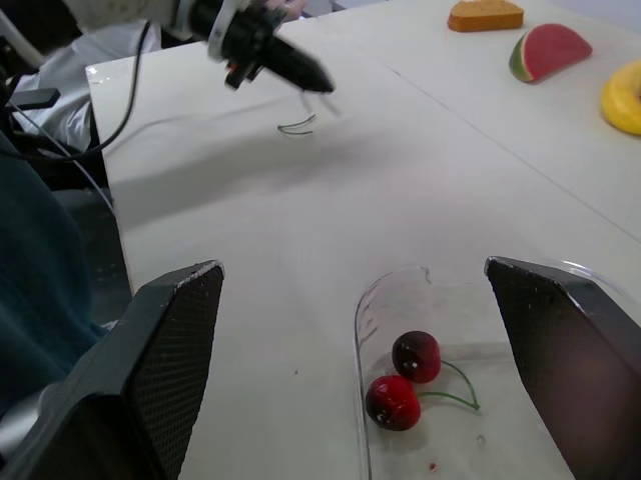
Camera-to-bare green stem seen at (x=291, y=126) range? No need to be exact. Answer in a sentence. Along the camera's viewing axis, the bare green stem seen at (x=291, y=126) is 46 cm out.
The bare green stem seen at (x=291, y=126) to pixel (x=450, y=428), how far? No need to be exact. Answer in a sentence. The bare green stem seen at (x=291, y=126) and pixel (x=450, y=428) are 35 cm apart.
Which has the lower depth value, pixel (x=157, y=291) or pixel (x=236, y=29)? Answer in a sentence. Between pixel (x=157, y=291) and pixel (x=236, y=29), the one more in the foreground is pixel (x=157, y=291).
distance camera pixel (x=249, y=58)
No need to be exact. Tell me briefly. Pixel (x=249, y=58) sits 34 cm from the camera.
